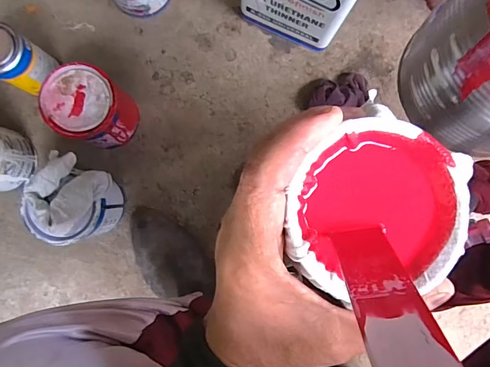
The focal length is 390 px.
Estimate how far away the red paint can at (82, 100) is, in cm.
60.2
